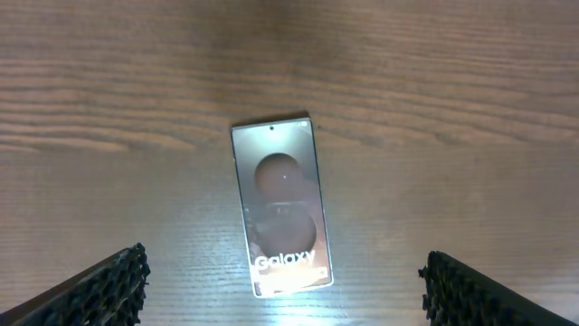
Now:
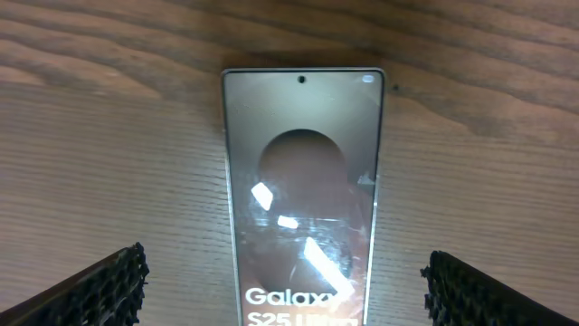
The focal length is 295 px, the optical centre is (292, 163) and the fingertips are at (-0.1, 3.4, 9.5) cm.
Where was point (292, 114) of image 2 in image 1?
[269, 146]
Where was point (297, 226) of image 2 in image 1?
[280, 211]
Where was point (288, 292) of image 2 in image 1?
[281, 256]
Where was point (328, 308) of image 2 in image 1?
[307, 262]
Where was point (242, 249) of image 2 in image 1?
[250, 230]
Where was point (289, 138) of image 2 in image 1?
[269, 158]
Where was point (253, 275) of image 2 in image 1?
[258, 248]
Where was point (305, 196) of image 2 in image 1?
[282, 191]
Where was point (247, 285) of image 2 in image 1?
[255, 255]
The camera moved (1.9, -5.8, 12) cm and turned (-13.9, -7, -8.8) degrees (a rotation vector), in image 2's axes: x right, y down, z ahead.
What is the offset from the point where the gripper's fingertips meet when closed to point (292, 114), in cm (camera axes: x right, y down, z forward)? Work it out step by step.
Same point in image 1: (269, 146)
Lens distortion: small
Corrected for the turn = (269, 146) rotated by (13.9, 7, 8.8) degrees = (314, 71)
Shift in y = 71 - 114 = -43 px
Pixels from centre = 71 - 163 = -92 px
Depth = (focal length * move down - pixels from centre * move ahead) / shift = (295 * (-5.8) - (-92) * 12) / (-43) = (-1711 - (-1104)) / (-43) = -607 / (-43) = 14.1 cm
Right of the camera = (x - centre x) * depth / focal length = (292 - 292) * 14.1 / 295 = 0.0 cm
Down from the camera = (y - centre y) * depth / focal length = (114 - 163) * 14.1 / 295 = -2.3 cm
Offset = (right, down, depth) - fingertips = (0.0, -2.3, 14.1) - (-0.1, 3.4, 9.5) = (0.1, -5.7, 4.6) cm
Between the fingers? no
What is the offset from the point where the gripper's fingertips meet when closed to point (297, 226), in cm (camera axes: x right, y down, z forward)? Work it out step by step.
Same point in image 1: (280, 211)
Lens distortion: small
Corrected for the turn = (280, 211) rotated by (13.9, 7, 8.8) degrees = (314, 140)
Shift in y = 140 - 226 = -86 px
Pixels from centre = 140 - 163 = -23 px
Depth = (focal length * move down - pixels from centre * move ahead) / shift = (295 * (-5.8) - (-23) * 12) / (-86) = (-1711 - (-276)) / (-86) = -1435 / (-86) = 16.7 cm
Right of the camera = (x - centre x) * depth / focal length = (297 - 292) * 16.7 / 295 = 0.3 cm
Down from the camera = (y - centre y) * depth / focal length = (226 - 163) * 16.7 / 295 = 3.6 cm
Offset = (right, down, depth) - fingertips = (0.3, 3.6, 16.7) - (-0.1, 3.4, 9.5) = (0.4, 0.2, 7.2) cm
Between the fingers? no
